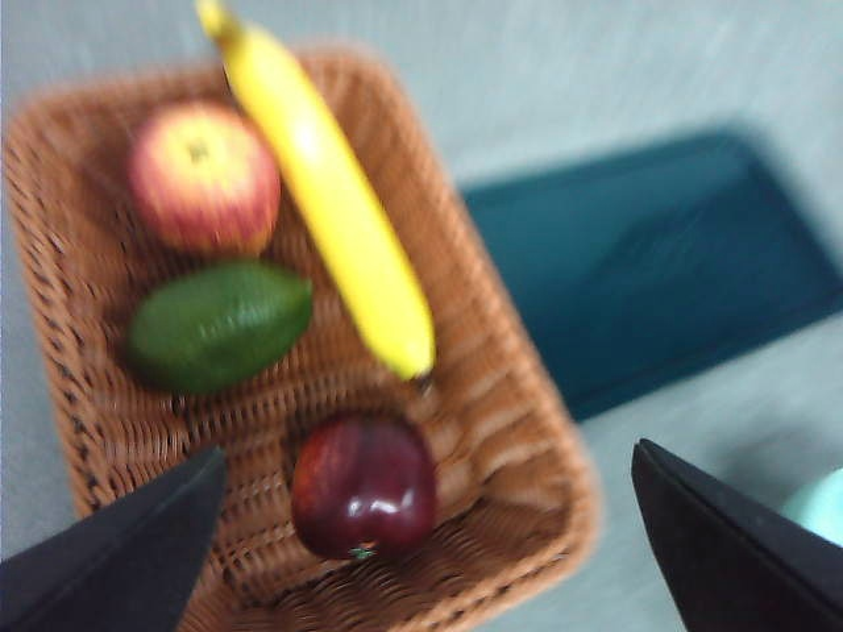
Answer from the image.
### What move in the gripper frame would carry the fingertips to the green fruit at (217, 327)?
9.4cm left, 2.5cm down and 13.8cm forward

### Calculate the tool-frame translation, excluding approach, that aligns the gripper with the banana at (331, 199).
5.2cm left and 2.0cm up

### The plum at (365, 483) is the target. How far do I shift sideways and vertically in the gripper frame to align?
2.8cm left and 7.8cm down

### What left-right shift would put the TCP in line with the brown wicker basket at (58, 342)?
15.4cm left

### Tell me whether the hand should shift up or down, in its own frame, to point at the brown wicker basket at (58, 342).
down

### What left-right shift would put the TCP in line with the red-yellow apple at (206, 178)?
10.3cm left

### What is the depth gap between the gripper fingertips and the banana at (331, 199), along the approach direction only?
20.1cm

